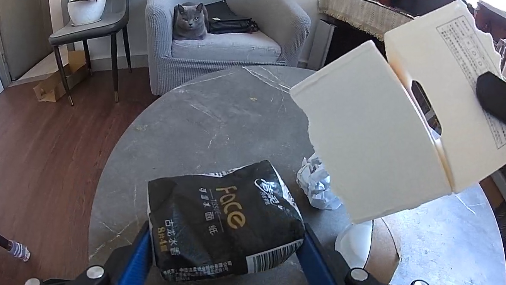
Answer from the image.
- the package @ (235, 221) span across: 6.9 centimeters
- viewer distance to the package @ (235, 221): 10.4 centimeters
